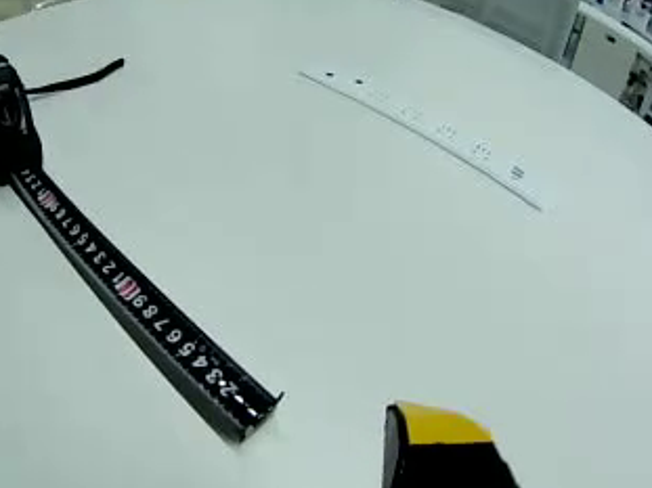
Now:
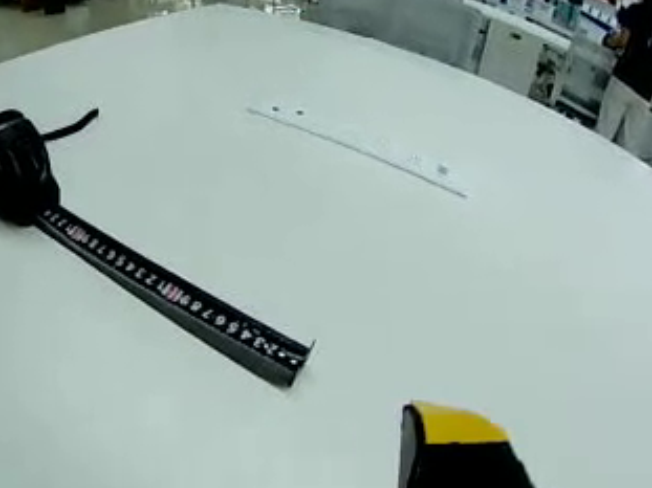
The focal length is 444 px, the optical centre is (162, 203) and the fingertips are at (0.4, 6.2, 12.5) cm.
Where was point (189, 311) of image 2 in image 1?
[140, 317]
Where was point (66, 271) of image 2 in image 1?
[25, 242]
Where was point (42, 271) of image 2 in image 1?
[1, 239]
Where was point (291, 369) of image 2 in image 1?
[246, 422]
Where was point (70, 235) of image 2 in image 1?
[39, 201]
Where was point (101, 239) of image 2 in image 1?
[69, 210]
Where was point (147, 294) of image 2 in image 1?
[99, 286]
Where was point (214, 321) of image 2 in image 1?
[167, 336]
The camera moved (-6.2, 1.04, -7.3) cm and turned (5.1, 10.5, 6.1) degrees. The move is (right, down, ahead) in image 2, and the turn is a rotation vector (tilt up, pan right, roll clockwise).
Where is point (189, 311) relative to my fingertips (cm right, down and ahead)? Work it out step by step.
In image 1: (140, 317)
Lens distortion: small
With the camera's turn undone = (140, 317) rotated by (-5.1, -10.5, -6.1) degrees = (70, 370)
Parallax in x = 70 - 189 = -119 px
Pixels from centre = 70 - 162 = -92 px
Depth = (focal length * move right - pixels from centre * move ahead) / parallax = (444 * (-6.2) - (-92) * (-7.3)) / (-119) = (-2752.8 - 671.6) / (-119) = -3424.4 / (-119) = 28.8 cm
Right of the camera = (x - centre x) * depth / focal length = (189 - 162) * 28.8 / 444 = 1.8 cm
Down from the camera = (y - centre y) * depth / focal length = (311 - 203) * 28.8 / 444 = 7.0 cm
From the fingertips = (right, down, depth) - fingertips = (1.8, 7.0, 28.8) - (0.4, 6.2, 12.5) = (1.4, 0.8, 16.3) cm
If I closed now, would that point be between the fingertips? no
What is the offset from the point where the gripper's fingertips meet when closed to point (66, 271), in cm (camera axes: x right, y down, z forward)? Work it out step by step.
In image 1: (25, 242)
Lens distortion: small
With the camera's turn undone = (25, 242) rotated by (-5.1, -10.5, -6.1) degrees = (-65, 307)
Parallax in x = -65 - 66 = -131 px
Pixels from centre = -65 - 162 = -227 px
Depth = (focal length * move right - pixels from centre * move ahead) / parallax = (444 * (-6.2) - (-227) * (-7.3)) / (-131) = (-2752.8 - 1657.1) / (-131) = -4409.9 / (-131) = 33.7 cm
Right of the camera: about -7.5 cm
Down from the camera: about 5.3 cm
From the fingertips = (right, down, depth) - fingertips = (-7.5, 5.3, 33.7) - (0.4, 6.2, 12.5) = (-7.9, -0.9, 21.2) cm
If I closed now, would that point be between the fingertips? no
